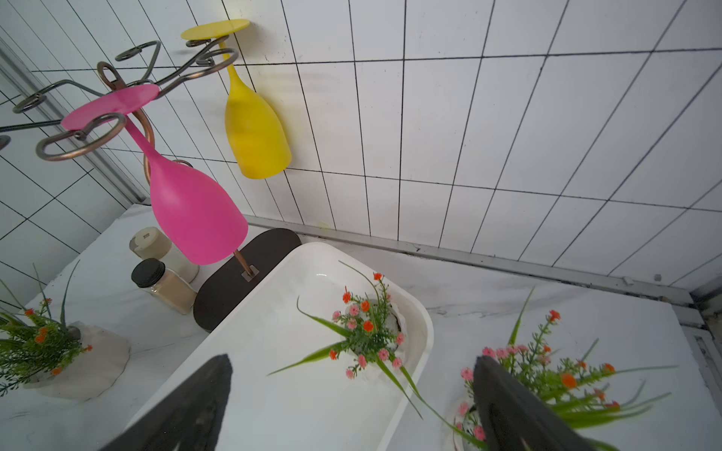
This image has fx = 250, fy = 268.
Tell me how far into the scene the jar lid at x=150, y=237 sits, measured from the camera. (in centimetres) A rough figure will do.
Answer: 43 cm
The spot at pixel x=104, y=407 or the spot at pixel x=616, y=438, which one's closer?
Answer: the spot at pixel x=616, y=438
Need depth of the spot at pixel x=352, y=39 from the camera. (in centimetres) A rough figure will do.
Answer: 28 cm
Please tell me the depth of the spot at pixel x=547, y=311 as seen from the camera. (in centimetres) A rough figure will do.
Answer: 38 cm
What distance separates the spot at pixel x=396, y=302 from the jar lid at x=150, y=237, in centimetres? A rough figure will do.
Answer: 42 cm
